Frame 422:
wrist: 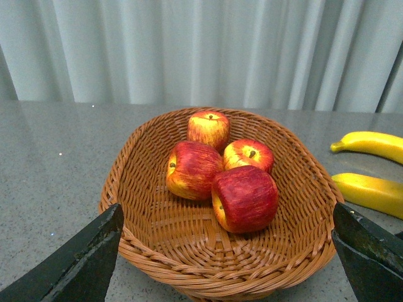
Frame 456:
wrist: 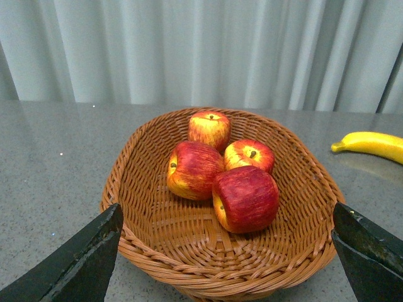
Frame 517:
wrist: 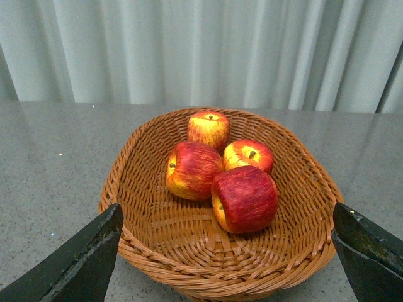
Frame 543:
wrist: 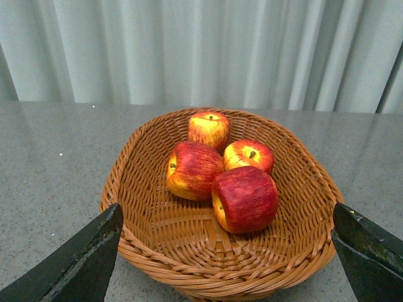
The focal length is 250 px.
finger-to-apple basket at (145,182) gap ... 0.242 m
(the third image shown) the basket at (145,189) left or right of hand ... Left
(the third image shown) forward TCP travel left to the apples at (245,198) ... 0.106 m
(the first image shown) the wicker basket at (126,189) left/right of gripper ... Left
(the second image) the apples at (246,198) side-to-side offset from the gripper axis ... 0.033 m to the right
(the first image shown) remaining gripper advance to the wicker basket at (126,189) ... 0.139 m
